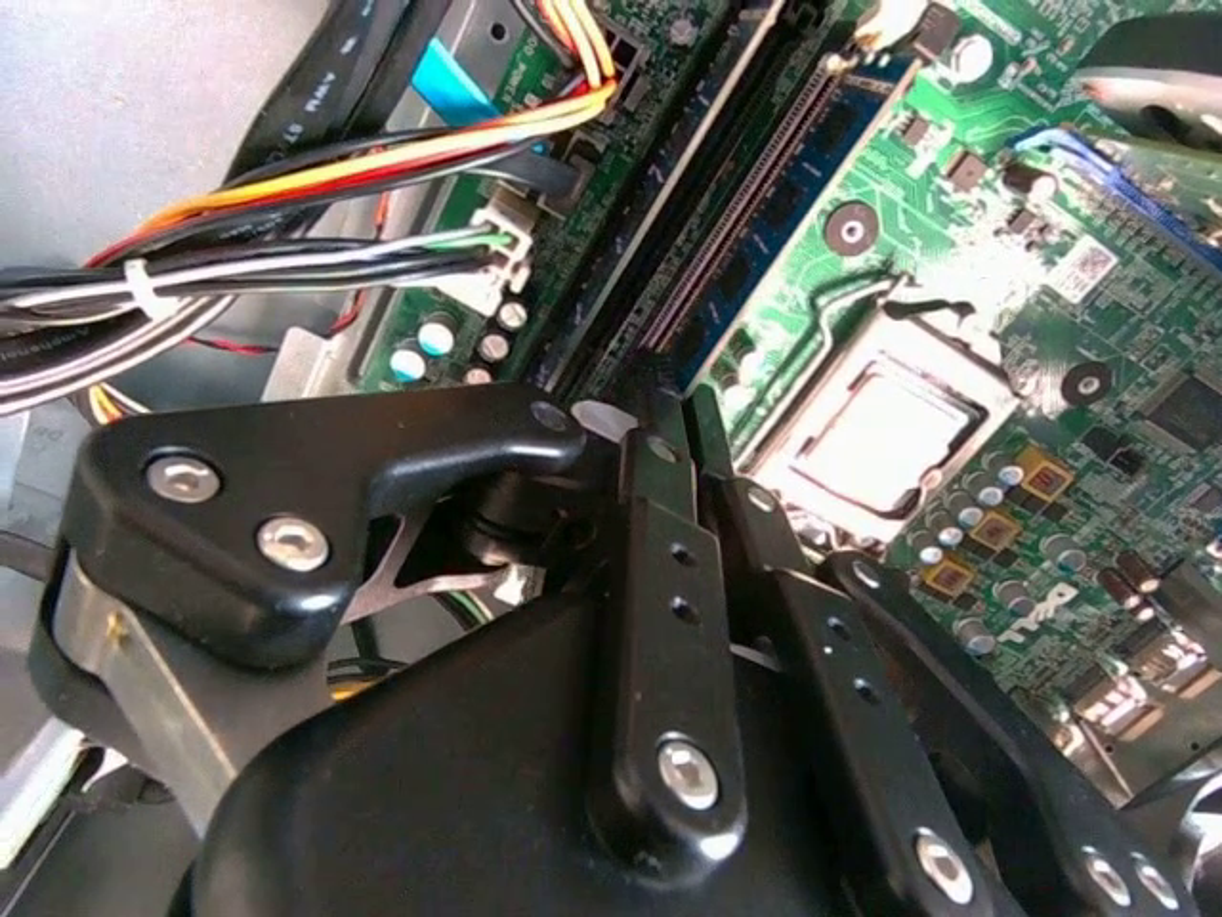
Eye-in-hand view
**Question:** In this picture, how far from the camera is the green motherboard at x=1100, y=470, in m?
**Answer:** about 0.198m

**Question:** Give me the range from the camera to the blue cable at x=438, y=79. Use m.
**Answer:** about 0.115m

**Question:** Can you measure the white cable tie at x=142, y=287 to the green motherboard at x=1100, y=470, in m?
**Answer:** about 0.219m

